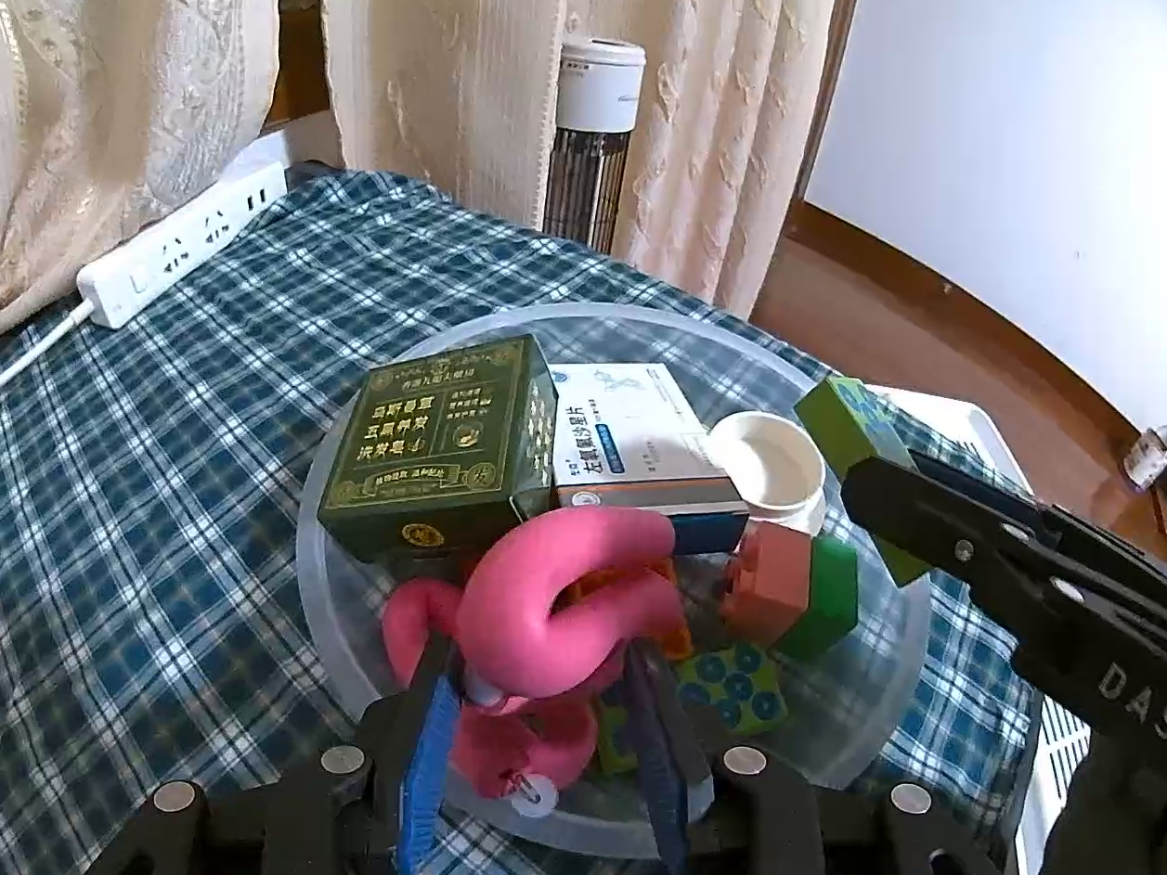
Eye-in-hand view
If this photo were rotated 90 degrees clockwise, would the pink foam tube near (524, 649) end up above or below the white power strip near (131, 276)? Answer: below
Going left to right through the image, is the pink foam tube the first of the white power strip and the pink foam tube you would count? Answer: no
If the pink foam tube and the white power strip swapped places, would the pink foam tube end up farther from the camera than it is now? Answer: yes
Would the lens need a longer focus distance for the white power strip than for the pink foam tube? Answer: yes
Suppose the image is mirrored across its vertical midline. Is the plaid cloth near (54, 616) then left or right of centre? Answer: right
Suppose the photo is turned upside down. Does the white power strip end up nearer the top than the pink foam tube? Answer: no
